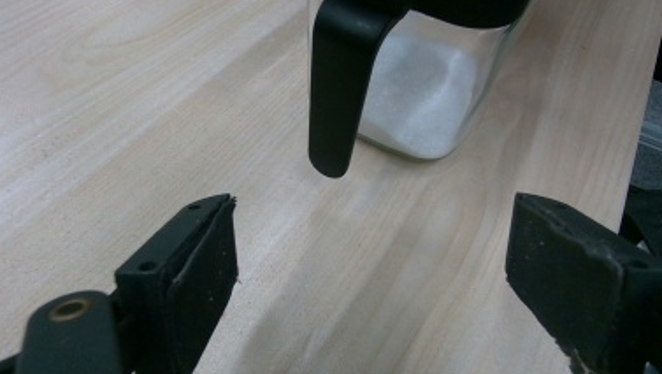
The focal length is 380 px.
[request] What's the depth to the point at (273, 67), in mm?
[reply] The camera is 198 millimeters from the point at (273, 67).
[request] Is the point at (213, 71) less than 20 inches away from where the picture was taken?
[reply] yes
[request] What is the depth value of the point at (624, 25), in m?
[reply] About 0.237 meters.
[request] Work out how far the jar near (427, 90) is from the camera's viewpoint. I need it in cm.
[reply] Somewhere near 13.8 centimeters.
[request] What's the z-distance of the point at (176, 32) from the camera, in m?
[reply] Looks like 0.211 meters.
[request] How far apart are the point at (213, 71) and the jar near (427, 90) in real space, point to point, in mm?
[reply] ~112 millimeters
